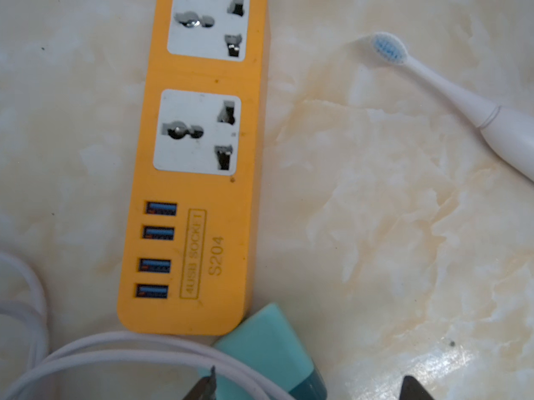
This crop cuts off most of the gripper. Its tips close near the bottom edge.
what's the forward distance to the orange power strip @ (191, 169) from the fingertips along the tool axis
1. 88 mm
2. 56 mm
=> 2.
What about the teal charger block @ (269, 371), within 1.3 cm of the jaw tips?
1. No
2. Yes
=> 1.
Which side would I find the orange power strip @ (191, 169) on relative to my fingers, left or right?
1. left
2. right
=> 1.
